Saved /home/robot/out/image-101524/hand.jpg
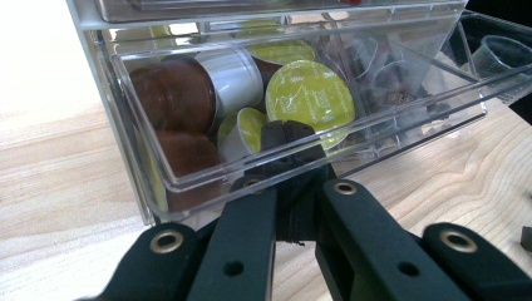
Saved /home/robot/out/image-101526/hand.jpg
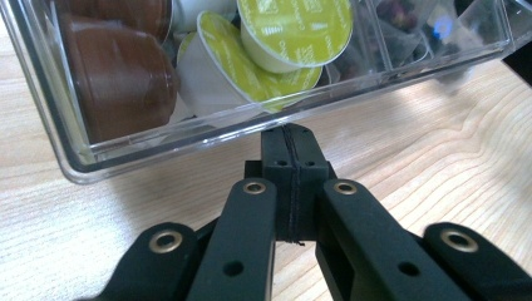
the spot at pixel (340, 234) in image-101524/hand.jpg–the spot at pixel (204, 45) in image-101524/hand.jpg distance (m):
0.135
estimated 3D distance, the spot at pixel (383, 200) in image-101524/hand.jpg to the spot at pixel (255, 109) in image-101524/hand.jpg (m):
0.153
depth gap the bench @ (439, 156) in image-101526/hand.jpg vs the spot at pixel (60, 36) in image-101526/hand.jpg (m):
0.159
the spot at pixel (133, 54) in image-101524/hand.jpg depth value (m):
0.134
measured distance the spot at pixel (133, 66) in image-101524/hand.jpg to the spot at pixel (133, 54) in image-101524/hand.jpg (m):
0.006
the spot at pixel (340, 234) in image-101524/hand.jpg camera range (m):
0.065
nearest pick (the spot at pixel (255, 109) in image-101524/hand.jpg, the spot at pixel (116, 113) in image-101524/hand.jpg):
spot at pixel (116, 113) in image-101524/hand.jpg
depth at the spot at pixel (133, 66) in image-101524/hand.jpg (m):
0.136
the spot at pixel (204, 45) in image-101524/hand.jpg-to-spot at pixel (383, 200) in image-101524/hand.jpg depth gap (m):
0.084
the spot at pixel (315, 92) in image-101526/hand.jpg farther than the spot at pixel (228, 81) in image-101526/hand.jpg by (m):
0.020
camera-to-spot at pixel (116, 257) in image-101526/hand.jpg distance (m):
0.132
